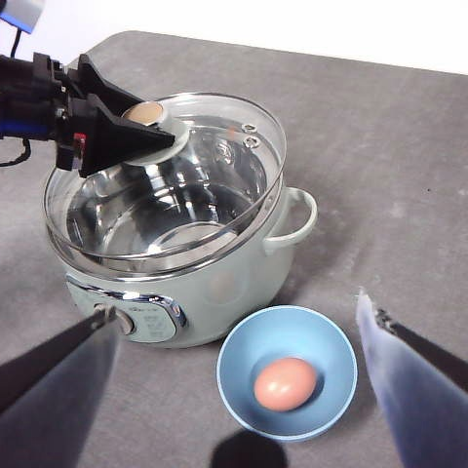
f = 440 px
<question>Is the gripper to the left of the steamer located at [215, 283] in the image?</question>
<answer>No</answer>
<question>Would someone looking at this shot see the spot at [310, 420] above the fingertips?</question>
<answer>No</answer>
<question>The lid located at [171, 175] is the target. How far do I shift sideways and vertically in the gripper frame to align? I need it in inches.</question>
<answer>3.2 in left, then 2.1 in down</answer>
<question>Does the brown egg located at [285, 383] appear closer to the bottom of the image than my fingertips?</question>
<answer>Yes</answer>
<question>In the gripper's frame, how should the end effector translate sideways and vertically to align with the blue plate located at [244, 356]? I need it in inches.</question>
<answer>0.1 in right, then 7.4 in down</answer>
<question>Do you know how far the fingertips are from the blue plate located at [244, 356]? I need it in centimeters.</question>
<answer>29.9 cm</answer>
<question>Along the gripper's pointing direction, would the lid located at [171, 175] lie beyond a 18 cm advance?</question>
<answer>Yes</answer>
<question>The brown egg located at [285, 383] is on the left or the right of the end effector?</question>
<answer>Right</answer>
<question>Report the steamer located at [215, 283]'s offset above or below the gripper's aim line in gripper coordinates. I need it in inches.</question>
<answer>4.2 in down</answer>
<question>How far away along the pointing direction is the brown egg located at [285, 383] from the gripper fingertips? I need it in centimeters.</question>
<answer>19.5 cm</answer>
